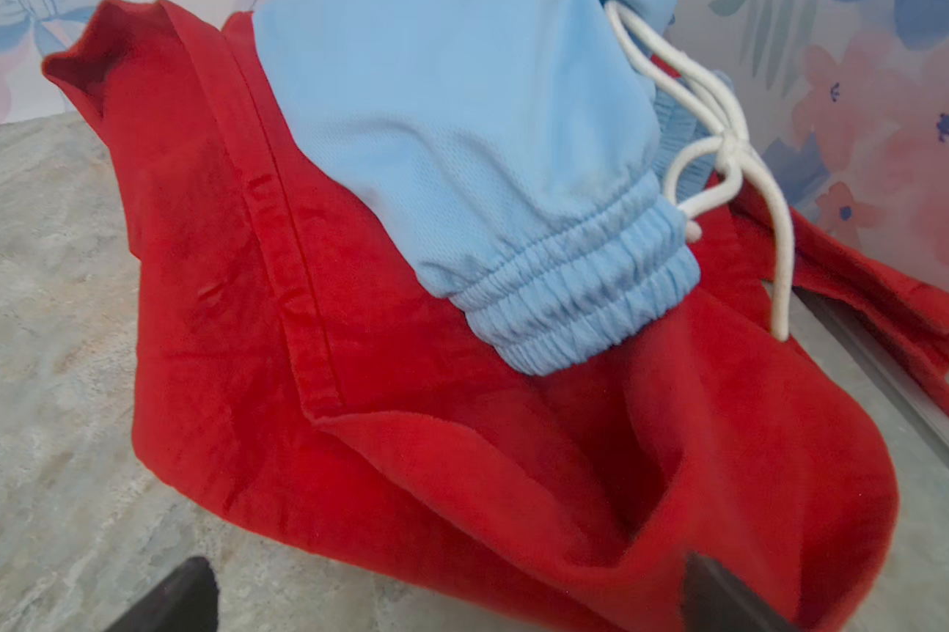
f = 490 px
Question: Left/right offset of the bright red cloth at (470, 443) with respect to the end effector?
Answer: Right 0.005 m.

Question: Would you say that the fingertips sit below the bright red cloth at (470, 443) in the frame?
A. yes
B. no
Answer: A

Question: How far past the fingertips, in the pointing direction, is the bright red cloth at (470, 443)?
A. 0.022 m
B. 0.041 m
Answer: B

